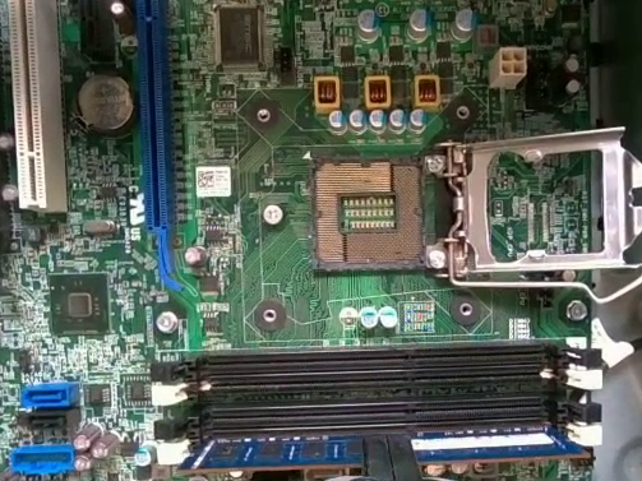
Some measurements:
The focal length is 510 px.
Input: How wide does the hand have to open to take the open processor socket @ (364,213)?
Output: About 40 millimeters, judging by the image.
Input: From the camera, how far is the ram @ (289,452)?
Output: Approximately 180 millimeters.
